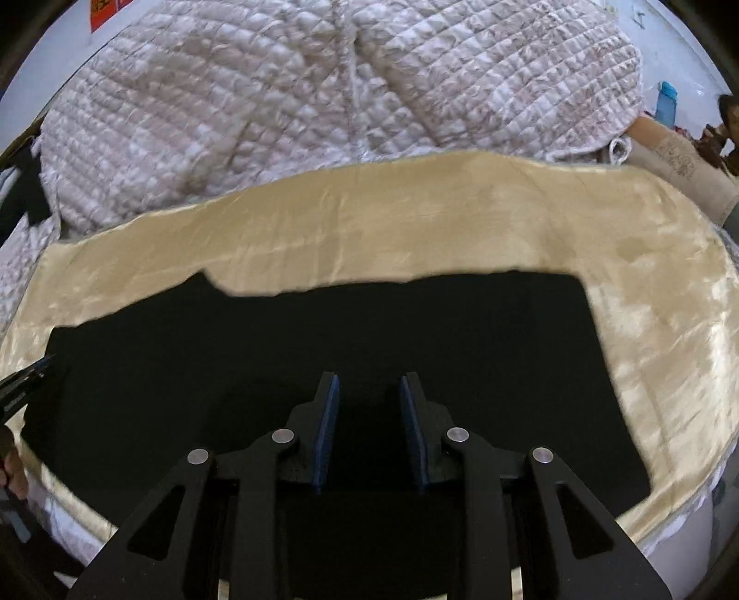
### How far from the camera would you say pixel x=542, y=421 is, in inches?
4.5in

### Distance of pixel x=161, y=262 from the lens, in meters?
0.283m

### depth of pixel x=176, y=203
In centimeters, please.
41.4cm

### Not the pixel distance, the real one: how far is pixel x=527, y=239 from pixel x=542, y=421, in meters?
0.175m

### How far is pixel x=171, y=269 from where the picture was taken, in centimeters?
26.9cm

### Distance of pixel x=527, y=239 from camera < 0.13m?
no

